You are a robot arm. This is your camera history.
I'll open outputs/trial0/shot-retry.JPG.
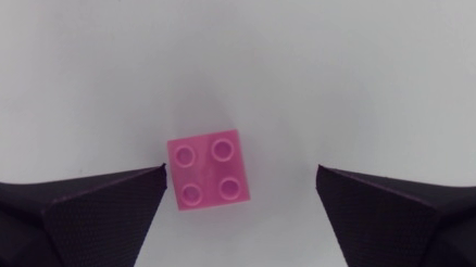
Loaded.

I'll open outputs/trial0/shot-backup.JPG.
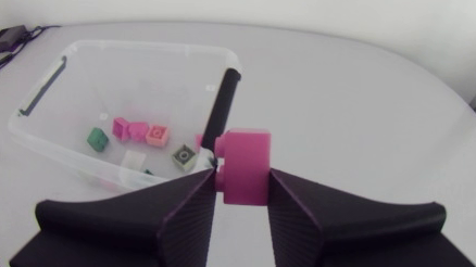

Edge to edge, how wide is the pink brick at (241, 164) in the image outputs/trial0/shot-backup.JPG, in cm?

About 2 cm.

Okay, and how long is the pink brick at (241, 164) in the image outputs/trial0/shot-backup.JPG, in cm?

About 3 cm.

